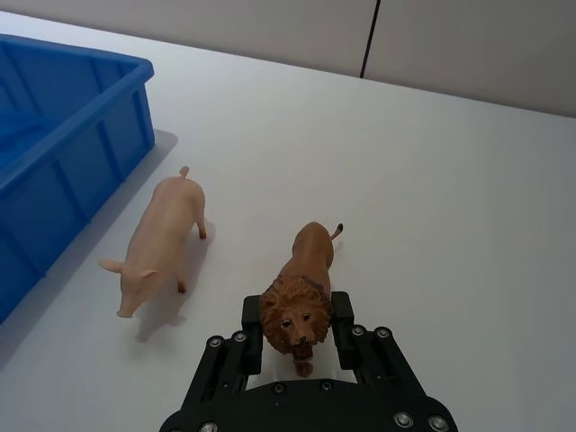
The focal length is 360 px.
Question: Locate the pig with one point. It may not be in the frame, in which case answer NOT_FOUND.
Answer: column 157, row 244

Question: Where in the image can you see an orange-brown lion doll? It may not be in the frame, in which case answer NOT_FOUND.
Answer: column 305, row 271

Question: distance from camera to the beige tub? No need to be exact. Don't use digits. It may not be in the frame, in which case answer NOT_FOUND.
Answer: NOT_FOUND

